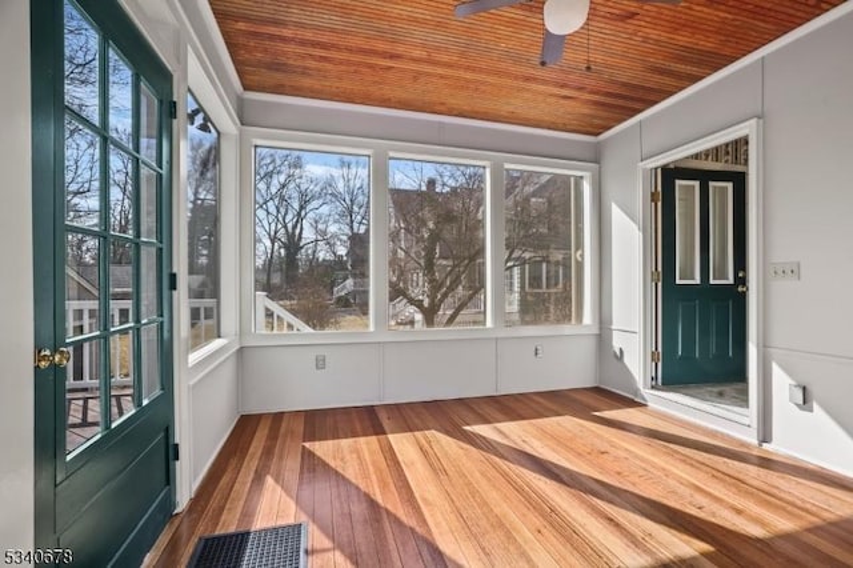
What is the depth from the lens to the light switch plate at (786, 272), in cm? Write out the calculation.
Opposite edges: (770, 271), (799, 271)
Real size across the line of sight ~ 20.2 cm
Apparent size = 799 - 770 = 29 px
Focal length ~ 400 px
Depth = focal length * real size / apparent size = 400 * 20.2 / 29 = 278.6 cm
